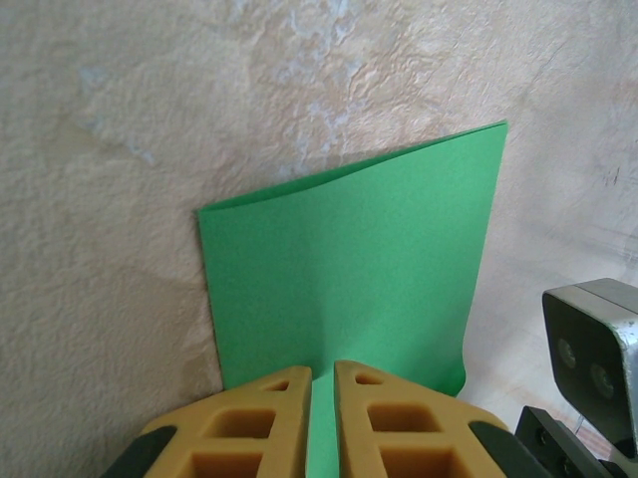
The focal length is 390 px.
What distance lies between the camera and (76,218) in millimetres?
49

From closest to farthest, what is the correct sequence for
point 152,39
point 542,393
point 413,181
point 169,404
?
point 152,39 < point 169,404 < point 413,181 < point 542,393

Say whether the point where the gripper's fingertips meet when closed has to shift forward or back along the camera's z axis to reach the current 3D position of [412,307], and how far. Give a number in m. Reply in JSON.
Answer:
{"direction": "forward", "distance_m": 0.021}

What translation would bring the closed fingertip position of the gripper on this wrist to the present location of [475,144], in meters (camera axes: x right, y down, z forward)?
(0.043, -0.059, 0.012)

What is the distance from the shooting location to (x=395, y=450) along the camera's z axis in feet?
0.19

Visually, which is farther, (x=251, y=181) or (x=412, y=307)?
(x=412, y=307)

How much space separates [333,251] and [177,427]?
43mm

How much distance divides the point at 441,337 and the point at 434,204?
0.188 ft

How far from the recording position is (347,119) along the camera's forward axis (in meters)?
0.07

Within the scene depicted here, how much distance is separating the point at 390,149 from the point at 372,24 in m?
0.03

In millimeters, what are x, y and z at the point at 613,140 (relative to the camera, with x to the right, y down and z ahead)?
(150, -48, 194)

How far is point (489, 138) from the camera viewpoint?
4.34 inches

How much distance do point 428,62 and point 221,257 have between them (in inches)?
2.35

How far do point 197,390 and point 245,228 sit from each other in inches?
1.29

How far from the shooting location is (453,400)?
70 millimetres

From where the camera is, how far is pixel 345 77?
70 mm

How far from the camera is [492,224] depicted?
0.13 m

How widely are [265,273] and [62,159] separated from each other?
0.04 meters

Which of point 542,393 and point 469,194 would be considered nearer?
point 469,194

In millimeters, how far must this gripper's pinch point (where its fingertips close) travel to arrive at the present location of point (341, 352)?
9

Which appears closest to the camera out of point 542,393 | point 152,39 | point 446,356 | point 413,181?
point 152,39

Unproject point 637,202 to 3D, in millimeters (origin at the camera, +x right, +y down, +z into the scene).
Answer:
(243, -25, 289)

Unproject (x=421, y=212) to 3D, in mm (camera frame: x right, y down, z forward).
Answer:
(27, -6, 100)

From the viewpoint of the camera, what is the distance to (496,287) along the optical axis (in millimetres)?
157

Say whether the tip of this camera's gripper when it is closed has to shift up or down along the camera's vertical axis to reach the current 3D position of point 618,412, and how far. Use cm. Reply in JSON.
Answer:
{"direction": "down", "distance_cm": 1.9}

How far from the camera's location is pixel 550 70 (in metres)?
0.12

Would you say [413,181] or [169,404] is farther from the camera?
[413,181]
